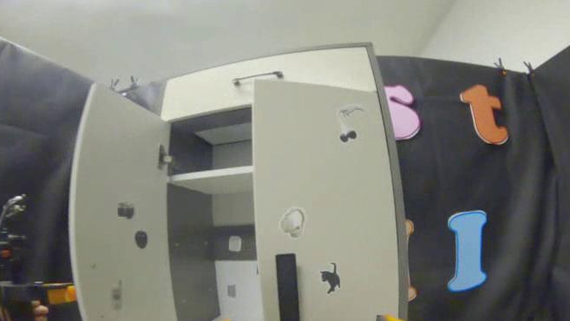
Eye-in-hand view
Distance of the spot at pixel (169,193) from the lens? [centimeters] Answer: It's about 64.3 centimeters away.
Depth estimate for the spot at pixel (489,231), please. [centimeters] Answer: 73.9 centimeters.
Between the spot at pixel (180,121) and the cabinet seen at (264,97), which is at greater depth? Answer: The spot at pixel (180,121) is more distant.
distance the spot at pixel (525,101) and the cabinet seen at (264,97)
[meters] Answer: It comes to 1.180 meters.
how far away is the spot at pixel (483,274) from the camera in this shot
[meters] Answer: It's roughly 0.693 meters from the lens.
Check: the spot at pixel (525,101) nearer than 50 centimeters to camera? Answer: no
